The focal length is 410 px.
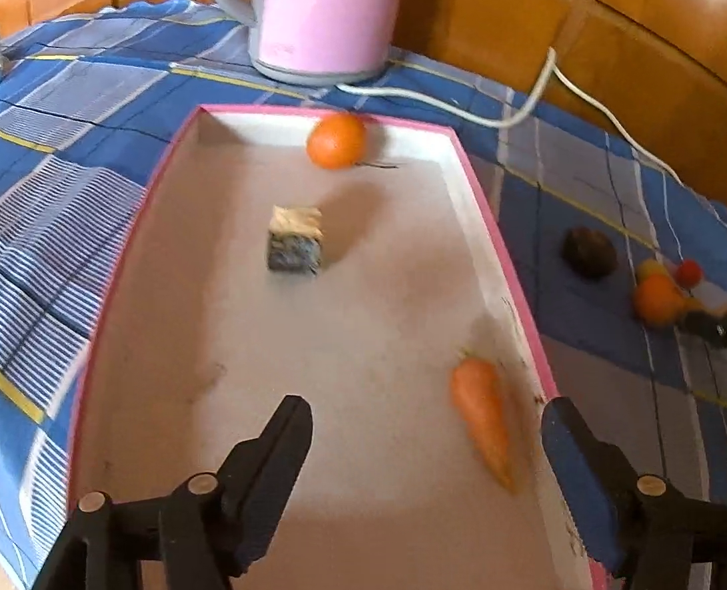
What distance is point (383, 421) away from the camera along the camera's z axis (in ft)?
0.535

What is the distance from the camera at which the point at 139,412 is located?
14.6 cm

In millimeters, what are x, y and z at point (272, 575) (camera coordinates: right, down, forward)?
(-36, 98, 118)

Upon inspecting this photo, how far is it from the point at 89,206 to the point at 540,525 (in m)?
0.297

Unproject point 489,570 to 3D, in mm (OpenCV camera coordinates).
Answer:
(45, 108, 127)

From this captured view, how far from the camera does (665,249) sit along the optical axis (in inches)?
12.01

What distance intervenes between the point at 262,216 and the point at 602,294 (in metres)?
0.225

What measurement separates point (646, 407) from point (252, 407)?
0.698 feet

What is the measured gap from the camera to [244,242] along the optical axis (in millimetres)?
210

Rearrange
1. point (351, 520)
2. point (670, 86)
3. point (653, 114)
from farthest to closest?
point (653, 114), point (670, 86), point (351, 520)

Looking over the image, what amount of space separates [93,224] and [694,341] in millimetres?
426

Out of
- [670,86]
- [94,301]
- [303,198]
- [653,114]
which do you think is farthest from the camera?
[653,114]

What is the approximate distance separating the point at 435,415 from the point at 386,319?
52 millimetres

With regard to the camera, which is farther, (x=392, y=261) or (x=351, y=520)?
(x=392, y=261)

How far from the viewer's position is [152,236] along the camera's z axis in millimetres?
190

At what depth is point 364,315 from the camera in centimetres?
19.5

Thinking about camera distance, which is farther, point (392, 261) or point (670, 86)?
point (670, 86)

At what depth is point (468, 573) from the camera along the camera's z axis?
0.414 feet

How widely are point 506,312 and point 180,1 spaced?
66.8cm

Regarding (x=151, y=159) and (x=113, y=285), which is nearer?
(x=113, y=285)

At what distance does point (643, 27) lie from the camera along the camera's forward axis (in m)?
0.326

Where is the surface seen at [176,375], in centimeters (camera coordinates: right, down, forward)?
(-8.1, 3.4, 15.9)

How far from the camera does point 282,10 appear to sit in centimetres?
28.6
